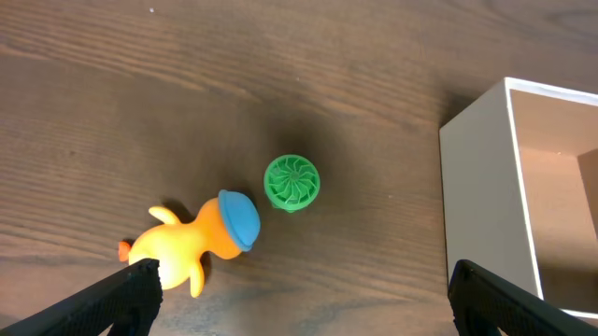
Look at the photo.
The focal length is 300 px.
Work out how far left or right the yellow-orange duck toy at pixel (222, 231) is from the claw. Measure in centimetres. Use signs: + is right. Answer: -6.2
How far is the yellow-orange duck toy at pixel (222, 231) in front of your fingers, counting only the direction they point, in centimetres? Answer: 12.6
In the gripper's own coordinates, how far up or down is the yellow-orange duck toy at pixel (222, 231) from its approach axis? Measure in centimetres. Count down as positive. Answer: 8.1
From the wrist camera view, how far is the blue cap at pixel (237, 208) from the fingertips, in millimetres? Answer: 157
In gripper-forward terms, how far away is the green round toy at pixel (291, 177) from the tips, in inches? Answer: 6.8
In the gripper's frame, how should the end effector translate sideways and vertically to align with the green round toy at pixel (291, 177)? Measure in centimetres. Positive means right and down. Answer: -0.8, 5.7
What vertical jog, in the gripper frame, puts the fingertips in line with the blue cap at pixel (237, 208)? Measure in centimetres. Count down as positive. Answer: 6.4
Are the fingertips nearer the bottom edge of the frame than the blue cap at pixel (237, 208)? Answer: yes
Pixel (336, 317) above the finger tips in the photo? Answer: no
